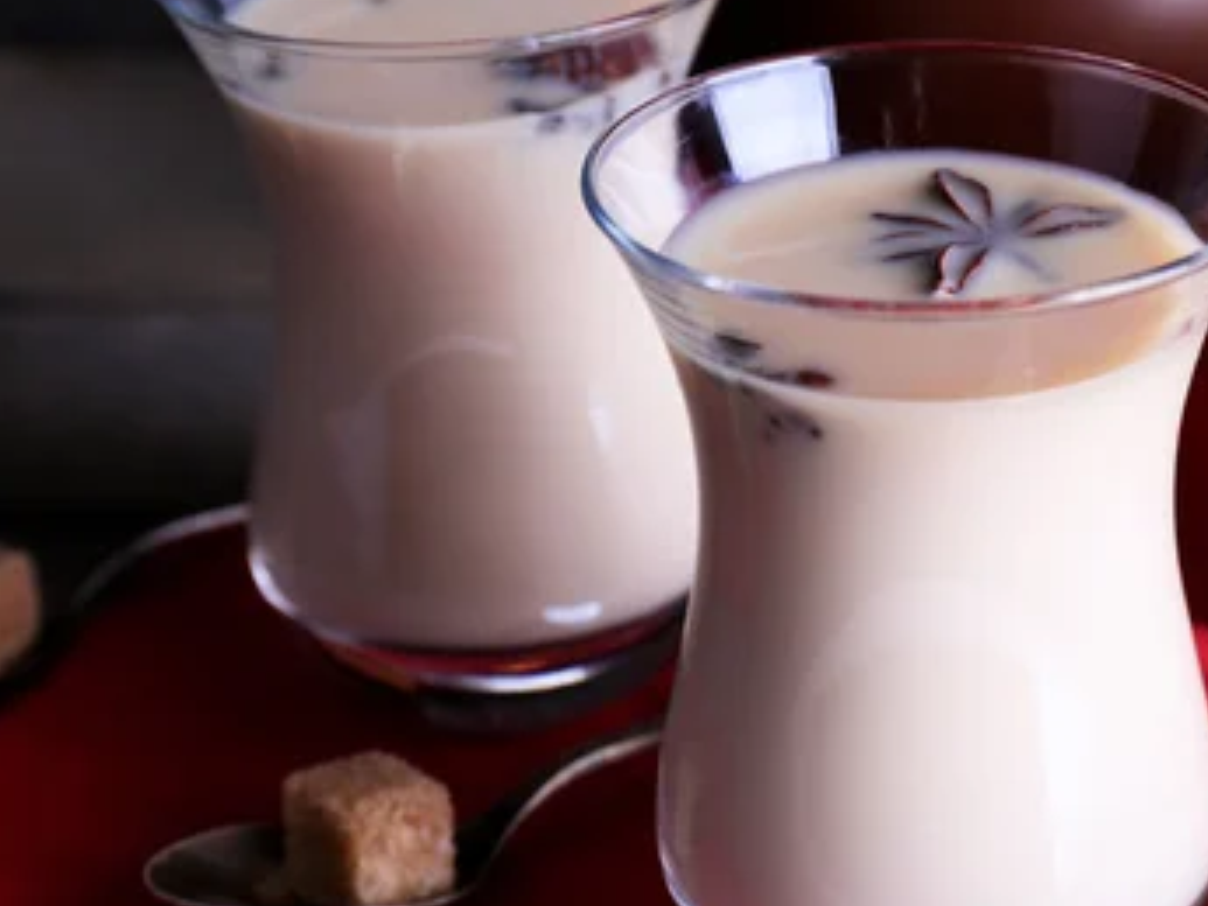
Operator: how big is the star anise in tea at (x=978, y=229) lengthwise
Robot: 25 mm
